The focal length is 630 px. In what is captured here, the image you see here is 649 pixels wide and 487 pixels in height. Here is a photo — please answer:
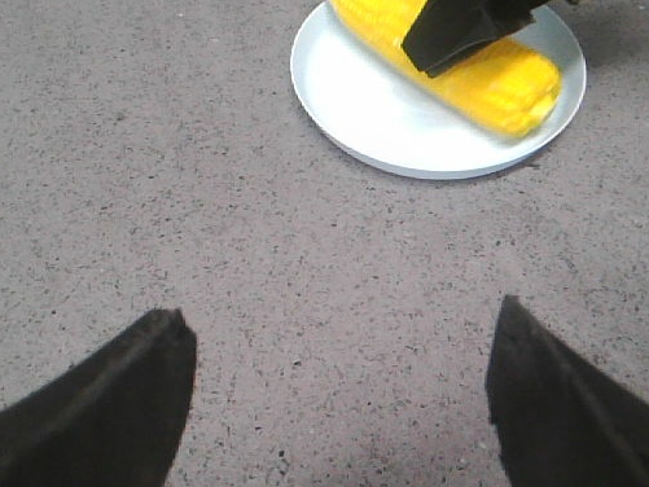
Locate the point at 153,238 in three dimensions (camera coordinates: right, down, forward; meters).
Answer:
(-0.094, -0.003, 0.353)

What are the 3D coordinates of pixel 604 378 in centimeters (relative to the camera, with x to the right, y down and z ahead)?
(3.9, 1.9, 8.8)

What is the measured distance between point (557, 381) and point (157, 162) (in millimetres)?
327

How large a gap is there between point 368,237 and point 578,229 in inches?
4.53

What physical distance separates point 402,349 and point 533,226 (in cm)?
10.5

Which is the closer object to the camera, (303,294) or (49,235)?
(303,294)

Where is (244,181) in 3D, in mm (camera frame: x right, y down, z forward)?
(-47, -36, 372)

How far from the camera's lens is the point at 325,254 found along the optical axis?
0.344 meters

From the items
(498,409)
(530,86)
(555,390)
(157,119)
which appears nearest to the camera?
(555,390)

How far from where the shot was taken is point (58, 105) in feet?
1.348

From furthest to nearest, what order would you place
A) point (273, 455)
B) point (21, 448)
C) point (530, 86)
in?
point (530, 86) > point (273, 455) > point (21, 448)

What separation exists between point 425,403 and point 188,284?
0.444 feet

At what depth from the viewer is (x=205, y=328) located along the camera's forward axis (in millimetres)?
323

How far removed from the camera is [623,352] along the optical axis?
30.8 cm

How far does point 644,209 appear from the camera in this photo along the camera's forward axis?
35.2cm

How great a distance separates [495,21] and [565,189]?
0.109m

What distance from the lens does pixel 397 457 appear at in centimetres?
28.6

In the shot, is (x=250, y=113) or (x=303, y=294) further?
(x=250, y=113)

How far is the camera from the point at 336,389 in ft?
0.997

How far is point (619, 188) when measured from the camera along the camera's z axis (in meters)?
0.360

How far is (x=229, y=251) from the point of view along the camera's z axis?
34.7 centimetres

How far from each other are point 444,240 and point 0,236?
0.801 feet

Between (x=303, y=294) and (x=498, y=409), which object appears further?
(x=303, y=294)
